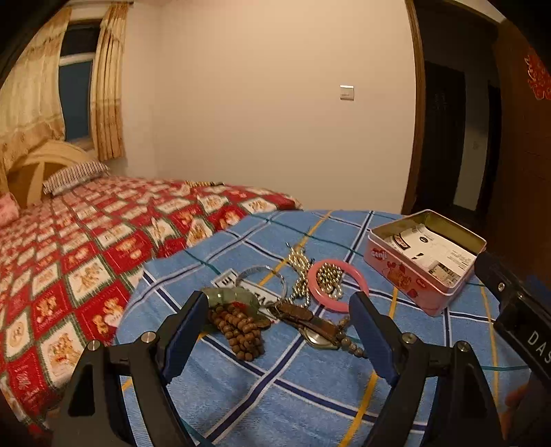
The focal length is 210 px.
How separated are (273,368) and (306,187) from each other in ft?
4.616

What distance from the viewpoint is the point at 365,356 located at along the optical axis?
0.533ft

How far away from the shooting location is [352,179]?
4.289ft

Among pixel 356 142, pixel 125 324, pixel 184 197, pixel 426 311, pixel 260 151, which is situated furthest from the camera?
pixel 260 151

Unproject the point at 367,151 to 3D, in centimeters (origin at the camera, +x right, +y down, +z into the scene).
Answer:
(56.7, -54.5, 118.0)

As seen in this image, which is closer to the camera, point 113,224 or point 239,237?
point 239,237

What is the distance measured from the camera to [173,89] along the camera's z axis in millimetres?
1478

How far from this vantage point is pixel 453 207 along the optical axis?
228.3cm

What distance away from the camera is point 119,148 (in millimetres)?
1520

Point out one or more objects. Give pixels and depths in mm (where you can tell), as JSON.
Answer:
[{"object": "green jade bangle", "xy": [231, 297]}, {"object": "pale bead chain", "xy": [300, 272]}, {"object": "red patterned cover", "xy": [86, 258]}, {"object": "blue checked cloth", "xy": [276, 378], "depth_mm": 146}, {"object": "silver bangle", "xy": [265, 275]}, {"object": "pink tin", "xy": [424, 261]}]

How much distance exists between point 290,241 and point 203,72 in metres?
1.826

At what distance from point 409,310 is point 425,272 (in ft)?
0.167

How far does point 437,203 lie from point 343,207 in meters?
2.054

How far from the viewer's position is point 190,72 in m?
1.343

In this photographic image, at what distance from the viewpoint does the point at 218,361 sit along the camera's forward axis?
0.509ft

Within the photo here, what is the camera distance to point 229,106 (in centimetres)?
139.2

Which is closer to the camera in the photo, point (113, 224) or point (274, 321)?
point (274, 321)

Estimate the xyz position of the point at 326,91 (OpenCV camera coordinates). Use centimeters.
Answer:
(31.1, -93.0, 109.7)
